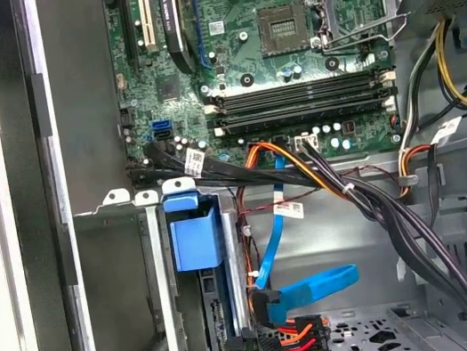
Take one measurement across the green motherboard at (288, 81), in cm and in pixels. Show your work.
True span ≈ 24.6 cm
Edge pixels: (116, 81), (393, 81)
Span in the image = 393 - 116 = 277 px
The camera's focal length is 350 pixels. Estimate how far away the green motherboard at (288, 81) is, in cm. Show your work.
Depth = focal length * true span / span in the image = 350 * 24.6 / 277 = 31.1 cm
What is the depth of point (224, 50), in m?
0.316
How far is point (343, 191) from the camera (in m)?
0.254
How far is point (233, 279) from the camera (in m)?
0.192
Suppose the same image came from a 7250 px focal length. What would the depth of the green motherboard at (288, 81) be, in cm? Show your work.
Depth = focal length * true span / span in the image = 7250 * 24.6 / 277 = 643.9 cm
